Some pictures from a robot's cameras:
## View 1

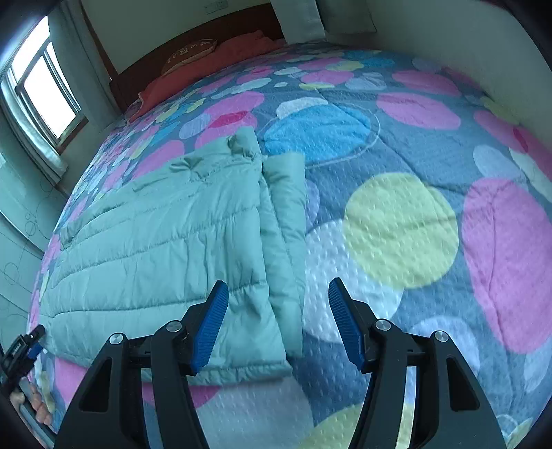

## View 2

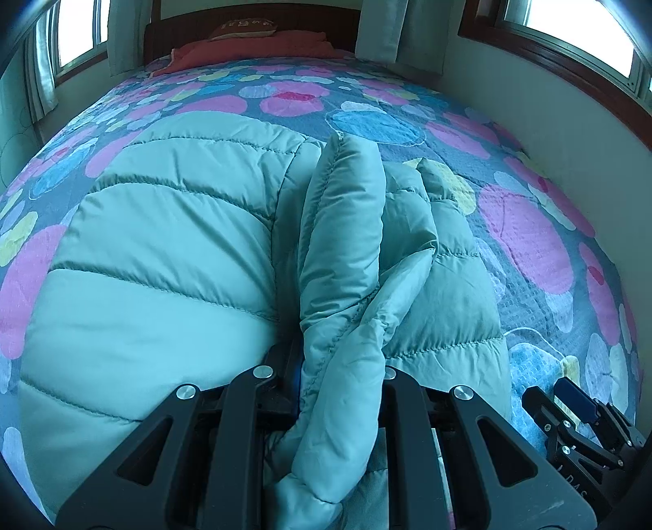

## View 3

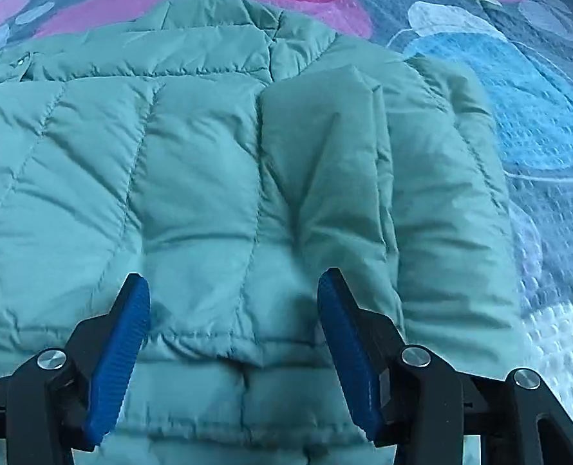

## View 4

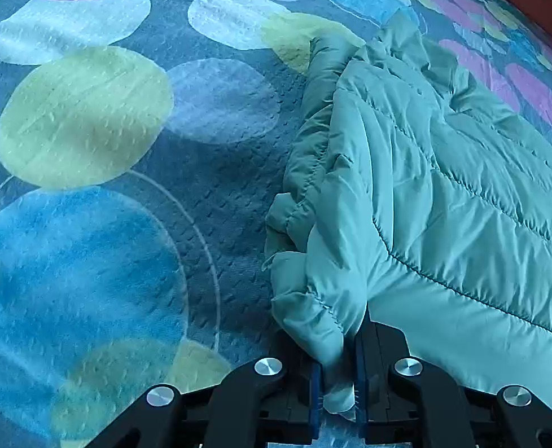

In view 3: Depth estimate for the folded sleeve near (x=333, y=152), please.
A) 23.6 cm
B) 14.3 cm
B
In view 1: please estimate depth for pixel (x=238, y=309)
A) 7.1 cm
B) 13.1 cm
B
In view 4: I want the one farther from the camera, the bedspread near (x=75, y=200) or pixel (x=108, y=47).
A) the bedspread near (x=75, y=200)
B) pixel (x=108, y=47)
B
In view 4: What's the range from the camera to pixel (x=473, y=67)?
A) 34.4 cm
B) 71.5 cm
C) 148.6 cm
A
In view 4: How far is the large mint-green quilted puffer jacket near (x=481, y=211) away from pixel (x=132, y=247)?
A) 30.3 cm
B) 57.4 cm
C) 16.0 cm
C
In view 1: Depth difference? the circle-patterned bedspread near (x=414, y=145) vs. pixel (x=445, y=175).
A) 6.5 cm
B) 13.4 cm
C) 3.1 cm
C
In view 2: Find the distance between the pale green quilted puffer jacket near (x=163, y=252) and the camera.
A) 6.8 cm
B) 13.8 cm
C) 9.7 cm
C
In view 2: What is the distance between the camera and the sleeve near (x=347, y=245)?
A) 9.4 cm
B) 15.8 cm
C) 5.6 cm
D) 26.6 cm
A
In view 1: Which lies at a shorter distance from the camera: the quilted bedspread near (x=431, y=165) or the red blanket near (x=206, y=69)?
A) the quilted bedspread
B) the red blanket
A
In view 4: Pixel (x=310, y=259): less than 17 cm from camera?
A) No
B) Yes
B
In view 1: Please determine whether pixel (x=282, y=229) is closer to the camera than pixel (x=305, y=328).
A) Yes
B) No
B
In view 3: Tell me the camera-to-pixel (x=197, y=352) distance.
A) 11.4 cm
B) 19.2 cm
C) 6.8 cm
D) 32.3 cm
A
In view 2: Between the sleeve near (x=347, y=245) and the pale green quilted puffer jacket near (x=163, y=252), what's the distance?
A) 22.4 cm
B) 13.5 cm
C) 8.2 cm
C
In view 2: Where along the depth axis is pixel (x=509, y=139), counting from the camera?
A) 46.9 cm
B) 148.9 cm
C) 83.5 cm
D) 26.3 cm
A
